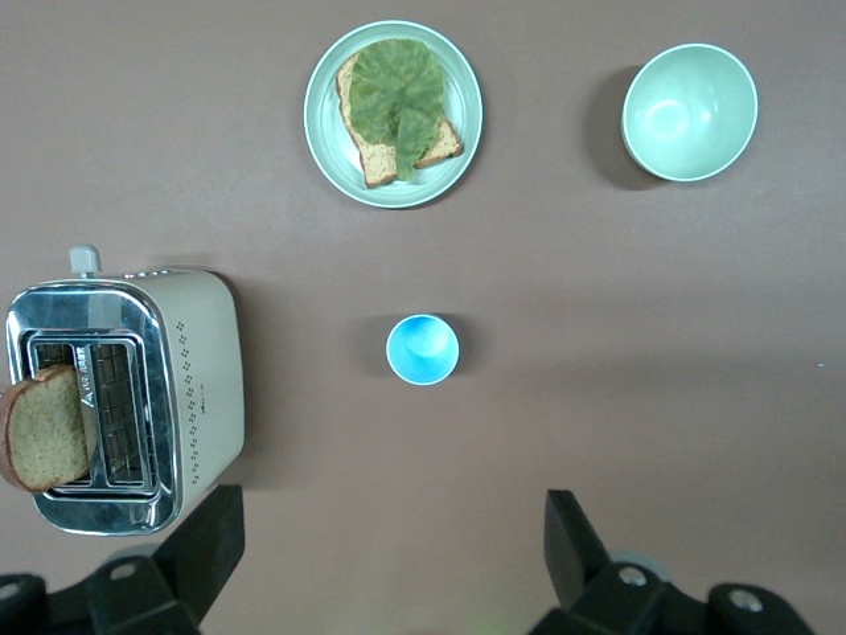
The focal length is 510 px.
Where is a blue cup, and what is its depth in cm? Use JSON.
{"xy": [421, 347], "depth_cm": 61.9}
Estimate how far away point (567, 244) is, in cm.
60.2
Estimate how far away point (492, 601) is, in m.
0.68
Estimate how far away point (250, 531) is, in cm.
68.5
